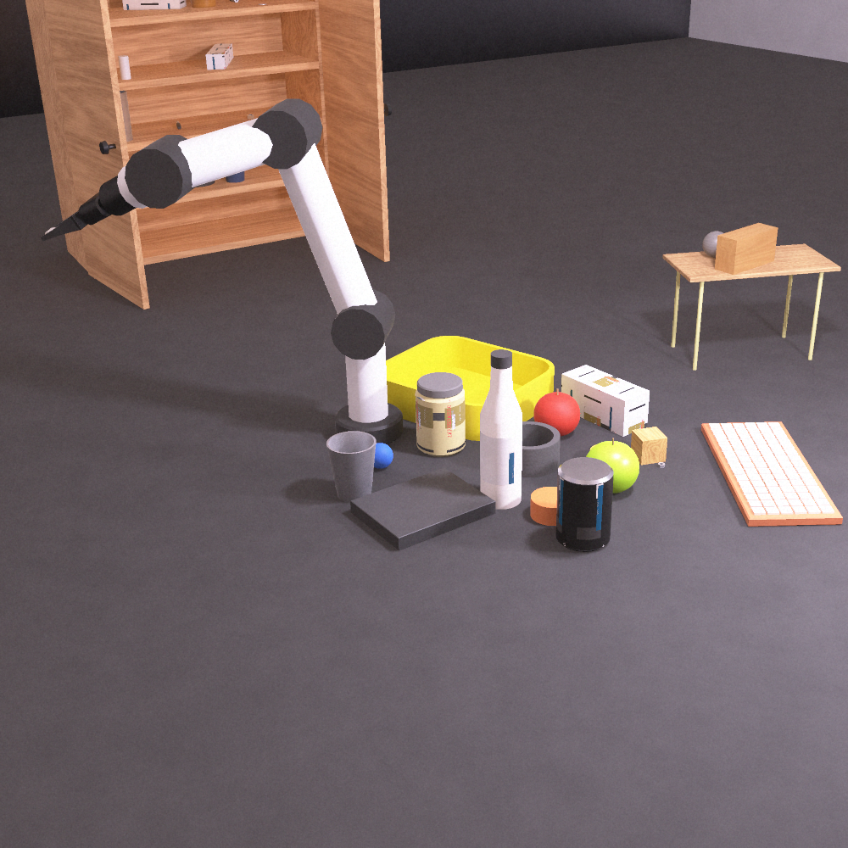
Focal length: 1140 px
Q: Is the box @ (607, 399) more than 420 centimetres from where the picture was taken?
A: No
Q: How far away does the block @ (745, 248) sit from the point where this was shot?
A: 199 centimetres
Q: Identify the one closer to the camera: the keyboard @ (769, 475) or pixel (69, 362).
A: The keyboard @ (769, 475)
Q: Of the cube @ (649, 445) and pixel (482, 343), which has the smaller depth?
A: The cube @ (649, 445)
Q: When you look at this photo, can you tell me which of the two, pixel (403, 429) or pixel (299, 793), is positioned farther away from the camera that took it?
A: Pixel (403, 429)
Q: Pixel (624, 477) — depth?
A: 165 centimetres
